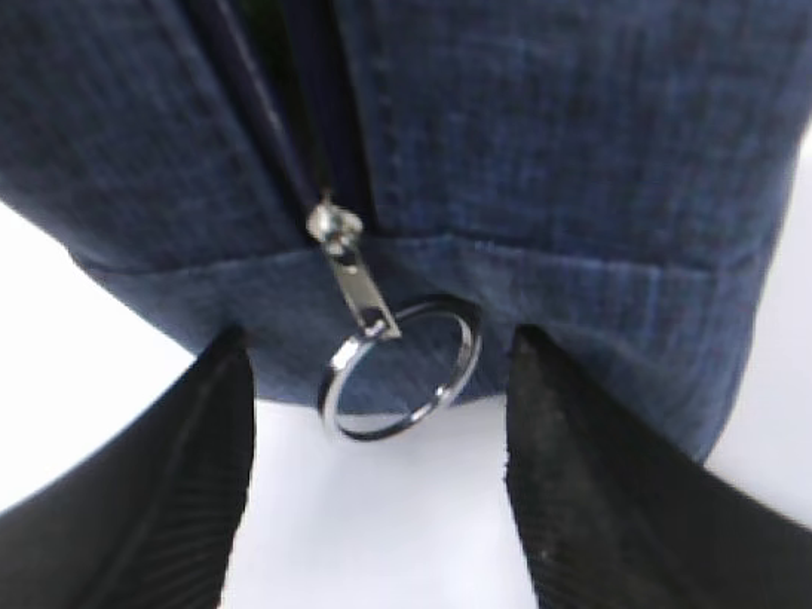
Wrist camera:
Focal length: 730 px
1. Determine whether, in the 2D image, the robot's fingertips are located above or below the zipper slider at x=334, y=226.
below
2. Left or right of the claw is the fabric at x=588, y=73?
right
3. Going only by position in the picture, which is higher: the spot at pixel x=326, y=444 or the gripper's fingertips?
the gripper's fingertips
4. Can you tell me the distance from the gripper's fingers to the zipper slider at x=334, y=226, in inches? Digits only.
1.6
